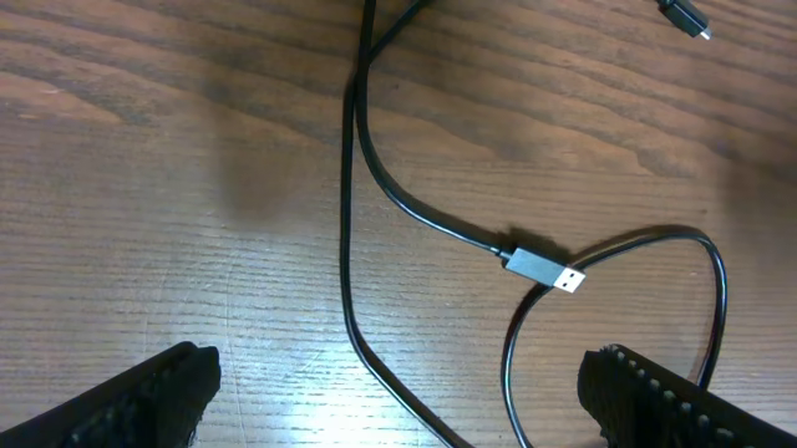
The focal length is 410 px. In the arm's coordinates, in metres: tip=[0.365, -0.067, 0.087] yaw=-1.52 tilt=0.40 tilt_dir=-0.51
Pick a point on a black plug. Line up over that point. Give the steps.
Black plug: at (685, 19)
Going straight down, the gripper lands at: (353, 274)
Offset right in the image ≈ 0.160 m
Offset up in the image ≈ 0.123 m
Image right, in the arm's axes = (cos(yaw), sin(yaw)) = (cos(-1.52), sin(-1.52)) = (0.051, -0.999)
Image up, in the arm's axes = (-sin(yaw), cos(yaw)) = (0.999, 0.051)
Move = offset right · image right + offset up · image up = 0.160 · (0.051, -0.999) + 0.123 · (0.999, 0.051) = (0.131, -0.154) m
Goal = tip + move = (0.365, -0.067) + (0.131, -0.154) = (0.496, -0.221) m
Length of the move = √(0.131² + (-0.154)²) = 0.202 m
Lined up before the move (within 0.02 m)? 0.202 ≥ 0.02, so no
